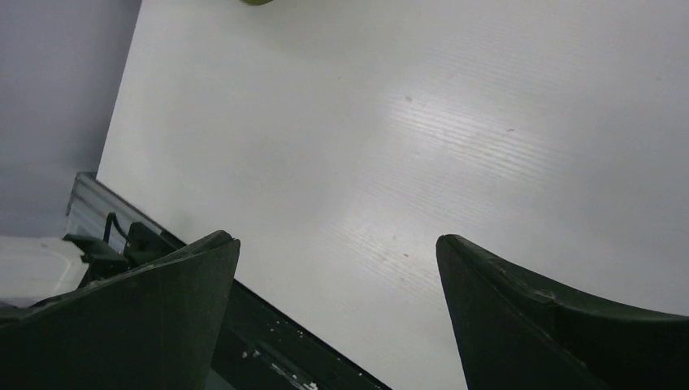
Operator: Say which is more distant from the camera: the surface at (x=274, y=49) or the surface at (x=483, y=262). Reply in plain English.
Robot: The surface at (x=274, y=49) lies farther out.
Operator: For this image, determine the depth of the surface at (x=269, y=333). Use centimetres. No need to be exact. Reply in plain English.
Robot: Depth: 46 cm.
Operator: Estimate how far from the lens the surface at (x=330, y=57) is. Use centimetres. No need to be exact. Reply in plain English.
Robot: Somewhere near 42 cm.
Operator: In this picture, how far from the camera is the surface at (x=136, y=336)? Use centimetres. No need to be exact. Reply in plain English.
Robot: About 8 cm.
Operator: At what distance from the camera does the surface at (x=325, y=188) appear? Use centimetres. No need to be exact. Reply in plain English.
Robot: Depth: 43 cm.
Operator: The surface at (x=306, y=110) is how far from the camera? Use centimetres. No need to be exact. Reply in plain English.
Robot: That's 44 cm.
